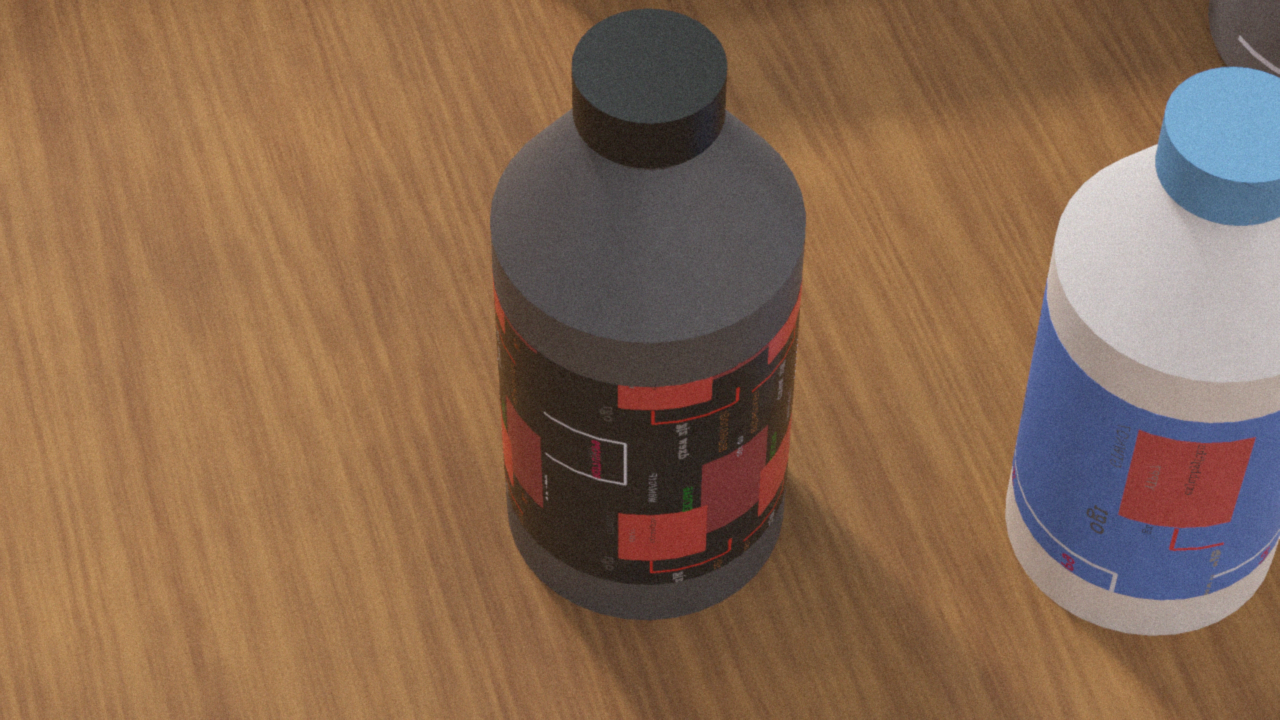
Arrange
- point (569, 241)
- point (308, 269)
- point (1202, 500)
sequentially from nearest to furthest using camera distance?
point (569, 241)
point (1202, 500)
point (308, 269)

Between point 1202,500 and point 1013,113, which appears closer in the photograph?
point 1202,500

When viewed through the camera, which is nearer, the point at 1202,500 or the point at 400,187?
the point at 1202,500

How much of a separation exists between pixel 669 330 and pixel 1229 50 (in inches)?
9.47

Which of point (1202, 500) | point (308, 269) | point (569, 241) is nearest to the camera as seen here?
point (569, 241)

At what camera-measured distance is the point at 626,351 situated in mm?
565

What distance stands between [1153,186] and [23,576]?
0.891 feet

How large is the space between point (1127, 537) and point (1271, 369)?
0.208 feet

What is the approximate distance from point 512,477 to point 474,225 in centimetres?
10.2

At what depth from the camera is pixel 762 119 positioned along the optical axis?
737 millimetres

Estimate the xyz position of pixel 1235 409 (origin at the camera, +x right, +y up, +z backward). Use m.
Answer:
(0.120, -0.010, -0.574)

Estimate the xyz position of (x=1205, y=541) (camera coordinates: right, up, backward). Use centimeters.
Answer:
(12.2, -3.9, -61.3)

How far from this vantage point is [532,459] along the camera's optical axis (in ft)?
2.016

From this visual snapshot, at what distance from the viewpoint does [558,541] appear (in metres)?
0.631

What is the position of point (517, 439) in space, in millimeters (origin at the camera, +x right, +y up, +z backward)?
(-27, -17, -617)

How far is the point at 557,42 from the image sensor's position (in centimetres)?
75.3

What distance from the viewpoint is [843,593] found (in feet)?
2.132

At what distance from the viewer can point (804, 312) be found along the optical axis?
2.293 feet

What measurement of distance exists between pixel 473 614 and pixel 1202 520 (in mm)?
164

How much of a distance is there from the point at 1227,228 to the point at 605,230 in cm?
12.2

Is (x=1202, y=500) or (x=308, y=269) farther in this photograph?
(x=308, y=269)

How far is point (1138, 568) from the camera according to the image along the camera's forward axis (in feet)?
2.043

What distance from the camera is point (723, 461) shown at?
1.977 ft
